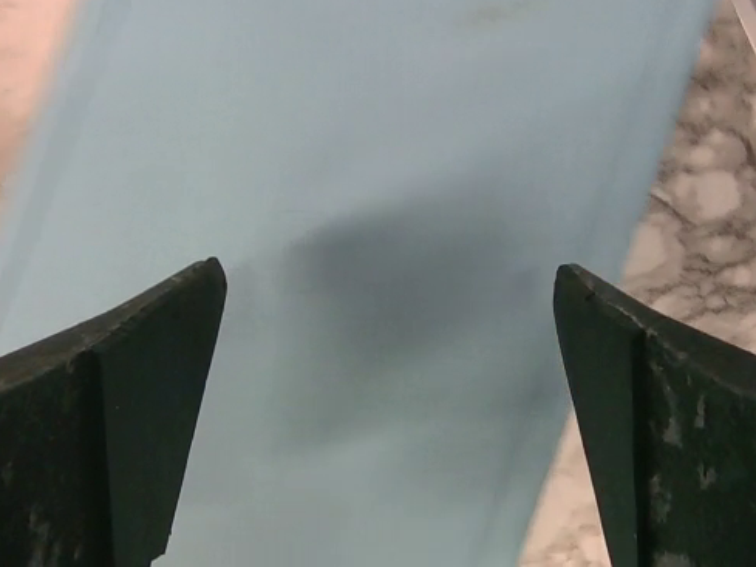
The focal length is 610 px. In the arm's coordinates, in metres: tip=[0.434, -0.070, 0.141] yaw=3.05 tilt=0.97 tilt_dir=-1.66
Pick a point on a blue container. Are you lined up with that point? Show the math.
Blue container: at (373, 56)
Where the gripper would land, going straight down: (391, 276)
Error right in the picture ≈ -0.004 m
Error up in the picture ≈ 0.069 m
Picture right, in the arm's axes = (cos(yaw), sin(yaw)) = (cos(3.05), sin(3.05)) = (-0.996, 0.091)
Picture up, in the arm's axes = (-sin(yaw), cos(yaw)) = (-0.091, -0.996)
Move = error right * picture right + error up * picture up = -0.004 * (-0.996, 0.091) + 0.069 * (-0.091, -0.996) = (-0.002, -0.069) m
New position = tip + move = (0.434, -0.070) + (-0.002, -0.069) = (0.432, -0.139) m
Length of the move = sqrt((-0.002)^2 + (-0.069)^2) = 0.069 m
Lined up (within 0.02 m)? 0.069 >= 0.02, so no
